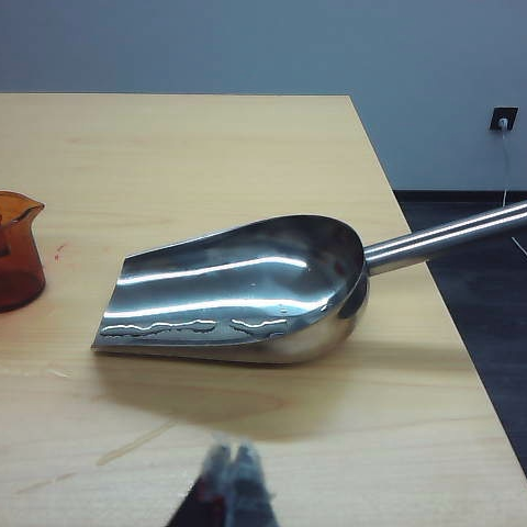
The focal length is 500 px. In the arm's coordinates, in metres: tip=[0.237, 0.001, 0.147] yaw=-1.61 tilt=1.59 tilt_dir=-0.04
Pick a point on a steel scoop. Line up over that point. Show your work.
Steel scoop: pixel (240, 287)
Going straight down, the gripper lands: below the image
Offset right in the image: about -0.020 m
Offset up in the image: about 0.208 m
Image right, in the arm's axes = (cos(yaw), sin(yaw)) = (cos(-1.61), sin(-1.61)) = (-0.039, -0.999)
Image up, in the arm's axes = (-sin(yaw), cos(yaw)) = (0.999, -0.039)
Move = offset right * image right + offset up * image up = -0.020 * (-0.039, -0.999) + 0.208 * (0.999, -0.039) = (0.209, 0.012) m
Target = tip + move = (0.237, 0.001) + (0.209, 0.012) = (0.446, 0.013) m
Length of the move = sqrt(0.209^2 + 0.012^2) = 0.209 m
Lined up to begin with (within 0.02 m)? 0.209 >= 0.02, so no
